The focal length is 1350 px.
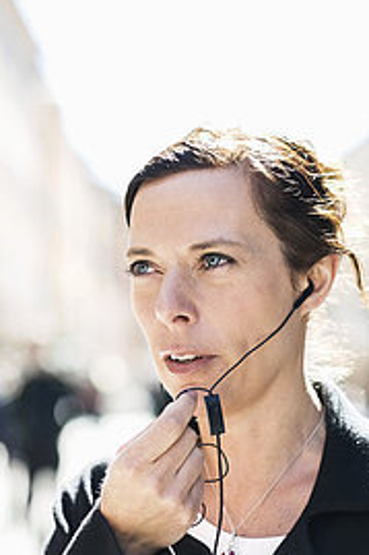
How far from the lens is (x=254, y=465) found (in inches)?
79.3

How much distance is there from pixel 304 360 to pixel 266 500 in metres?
0.25

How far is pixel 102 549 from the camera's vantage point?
1.73 meters

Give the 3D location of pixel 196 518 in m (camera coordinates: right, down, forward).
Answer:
(0.02, 0.32, 1.78)

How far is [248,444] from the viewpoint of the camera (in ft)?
6.59

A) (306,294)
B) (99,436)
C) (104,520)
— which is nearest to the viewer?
(104,520)

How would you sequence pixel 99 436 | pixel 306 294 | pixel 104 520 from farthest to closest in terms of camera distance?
pixel 99 436 → pixel 306 294 → pixel 104 520

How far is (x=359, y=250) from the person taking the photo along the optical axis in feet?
7.44

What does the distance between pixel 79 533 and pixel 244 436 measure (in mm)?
347

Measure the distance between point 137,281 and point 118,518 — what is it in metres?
0.41

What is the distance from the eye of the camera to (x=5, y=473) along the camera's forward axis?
23.6 m

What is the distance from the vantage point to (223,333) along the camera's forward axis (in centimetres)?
193

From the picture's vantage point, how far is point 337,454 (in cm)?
194

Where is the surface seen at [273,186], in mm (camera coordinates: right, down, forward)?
(127, -130, 1940)

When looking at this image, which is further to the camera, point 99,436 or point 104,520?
point 99,436

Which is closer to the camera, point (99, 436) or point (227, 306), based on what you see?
point (227, 306)

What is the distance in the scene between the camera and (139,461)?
171 centimetres

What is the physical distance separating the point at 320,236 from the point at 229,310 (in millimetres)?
214

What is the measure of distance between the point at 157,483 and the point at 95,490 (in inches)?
16.0

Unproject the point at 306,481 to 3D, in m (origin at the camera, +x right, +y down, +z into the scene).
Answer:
(0.18, 0.30, 1.98)

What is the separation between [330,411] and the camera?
2052 mm

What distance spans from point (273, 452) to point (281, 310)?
220mm
